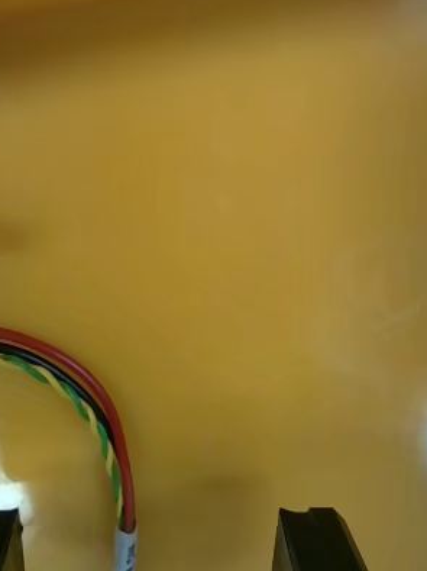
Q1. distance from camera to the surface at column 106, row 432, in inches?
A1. Depth: 4.2 in.

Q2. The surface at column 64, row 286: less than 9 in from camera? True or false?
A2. true

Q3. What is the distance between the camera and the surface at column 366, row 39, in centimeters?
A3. I'd estimate 9.2 cm.

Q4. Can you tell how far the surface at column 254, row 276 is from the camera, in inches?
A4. I'd say 4.1 in.

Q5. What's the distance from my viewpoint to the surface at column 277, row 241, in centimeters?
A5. Approximately 10.2 cm.

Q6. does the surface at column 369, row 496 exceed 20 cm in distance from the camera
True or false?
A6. false

